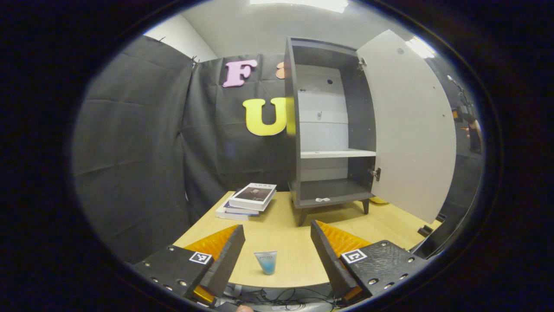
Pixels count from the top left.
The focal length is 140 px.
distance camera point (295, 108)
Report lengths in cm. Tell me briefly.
Approximately 46.0 cm.

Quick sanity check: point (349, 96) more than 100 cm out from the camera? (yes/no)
no

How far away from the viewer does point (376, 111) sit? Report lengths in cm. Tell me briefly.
45.4 cm from the camera.

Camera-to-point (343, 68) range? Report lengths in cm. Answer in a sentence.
I'd say 65.8 cm.

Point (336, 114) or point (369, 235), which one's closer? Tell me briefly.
Closer: point (369, 235)

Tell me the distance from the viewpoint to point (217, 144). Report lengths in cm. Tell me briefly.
About 96.2 cm from the camera.

